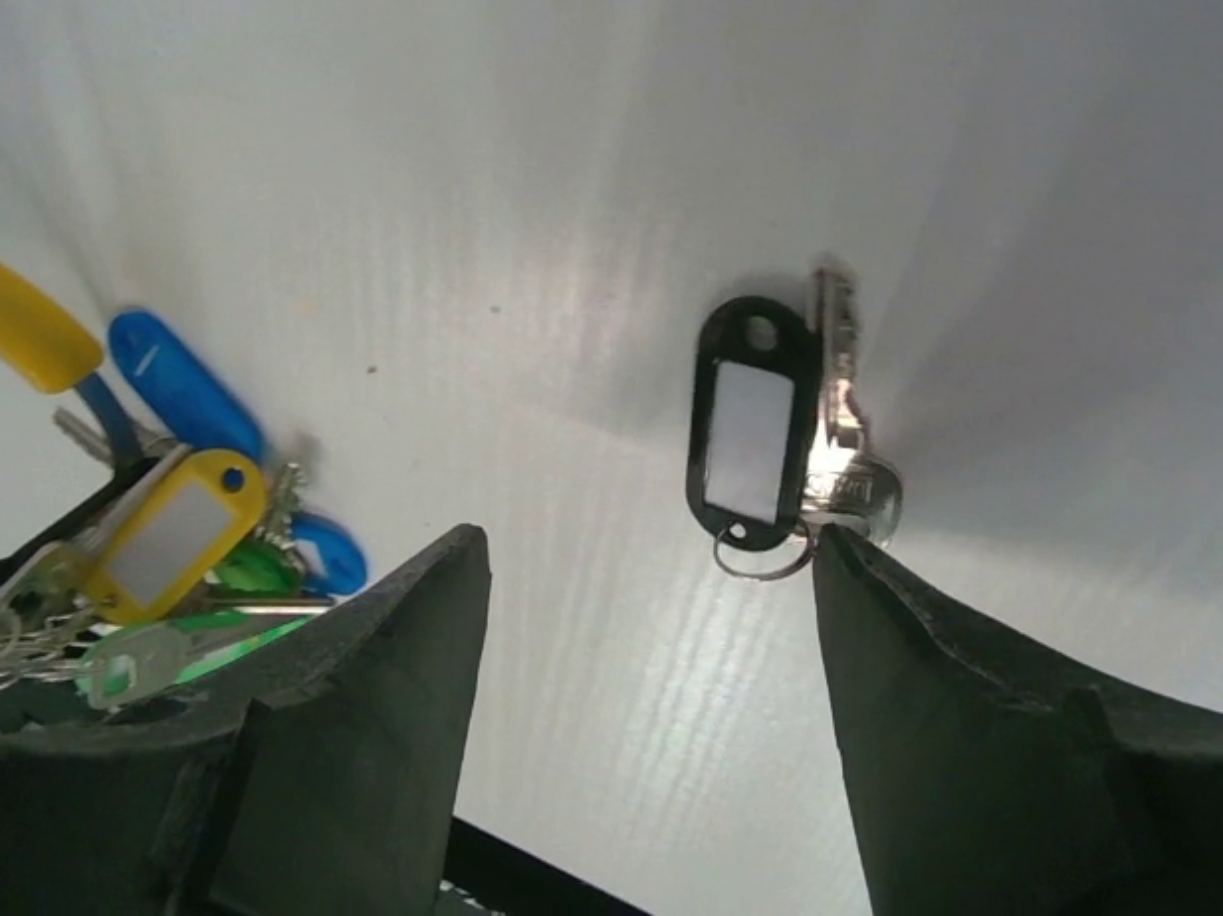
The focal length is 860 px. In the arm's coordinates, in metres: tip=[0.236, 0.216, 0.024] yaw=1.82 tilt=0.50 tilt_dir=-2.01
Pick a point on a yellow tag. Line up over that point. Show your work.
Yellow tag: at (187, 524)
Where the gripper would land: (679, 492)
Offset right in the image ≈ -0.112 m
Offset up in the image ≈ -0.028 m
Image right, in the arm's axes = (cos(yaw), sin(yaw)) = (cos(1.82), sin(1.82)) = (-0.247, 0.969)
Image up, in the arm's axes = (-sin(yaw), cos(yaw)) = (-0.969, -0.247)
Move = offset right * image right + offset up * image up = -0.112 * (-0.247, 0.969) + (-0.028) * (-0.969, -0.247) = (0.055, -0.102) m
New position = tip + move = (0.236, 0.216) + (0.055, -0.102) = (0.291, 0.114) m
Length of the move = sqrt(0.055^2 + (-0.102)^2) = 0.116 m
Lined up already (within 0.02 m)? 0.116 >= 0.02, so no
